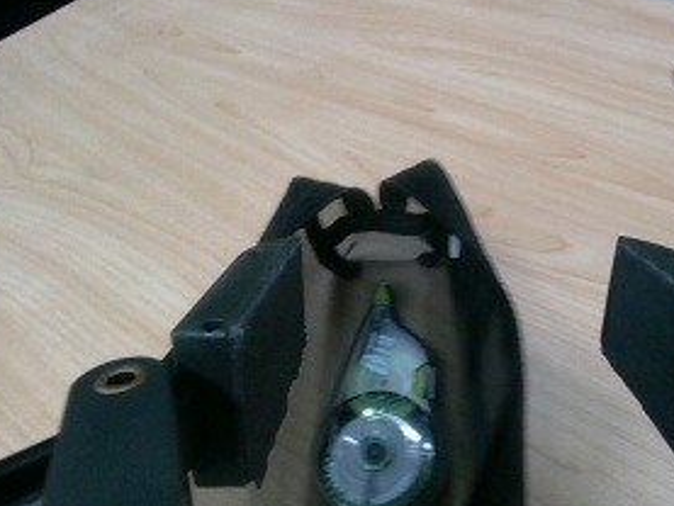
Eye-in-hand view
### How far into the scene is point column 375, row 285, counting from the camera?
About 25.1 cm

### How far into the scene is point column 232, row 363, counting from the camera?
About 7.3 cm

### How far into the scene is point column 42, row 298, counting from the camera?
About 29.7 cm

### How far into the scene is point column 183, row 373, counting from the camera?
About 7.4 cm

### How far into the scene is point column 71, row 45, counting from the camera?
About 48.6 cm

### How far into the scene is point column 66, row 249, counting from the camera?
About 31.7 cm

